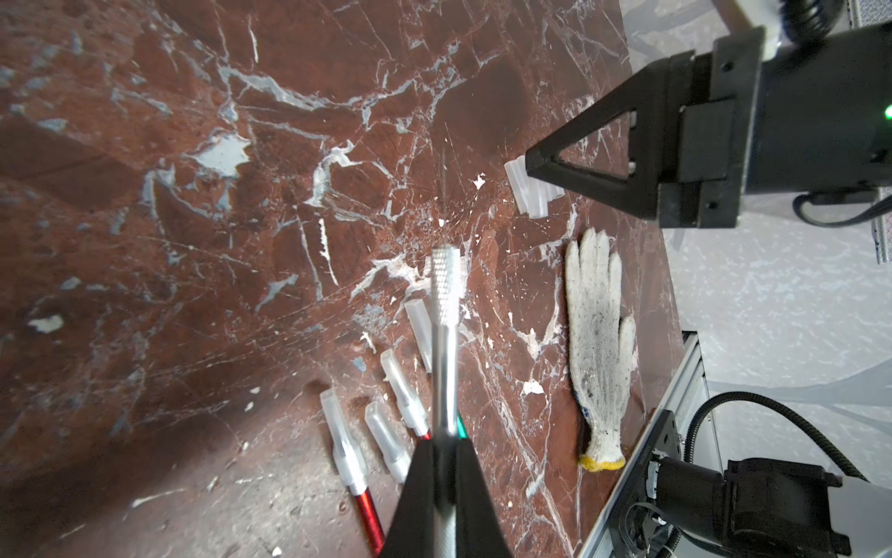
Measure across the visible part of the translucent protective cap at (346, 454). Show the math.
Real span ≈ 4.9 cm
Endpoints: (323, 391), (361, 493)
Span in pixels = sqrt((361 - 323)^2 + (493 - 391)^2) = 109 px
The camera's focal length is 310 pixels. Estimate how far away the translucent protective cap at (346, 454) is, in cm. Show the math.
Depth = focal length * real span / span in pixels = 310 * 4.9 / 109 = 13.9 cm
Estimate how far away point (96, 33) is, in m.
0.111
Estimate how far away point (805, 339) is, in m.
0.473
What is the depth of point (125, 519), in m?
0.105
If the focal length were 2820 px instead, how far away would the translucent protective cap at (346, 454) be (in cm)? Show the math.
Depth = focal length * real span / span in pixels = 2820 * 4.9 / 109 = 126.8 cm
